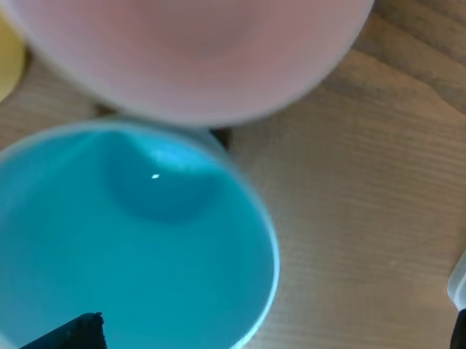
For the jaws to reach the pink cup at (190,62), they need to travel 3.3 cm to the left, 5.8 cm up and 9.1 cm forward.
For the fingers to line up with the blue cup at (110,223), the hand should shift 6.7 cm to the left.
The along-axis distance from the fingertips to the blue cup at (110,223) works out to 6.2 cm.
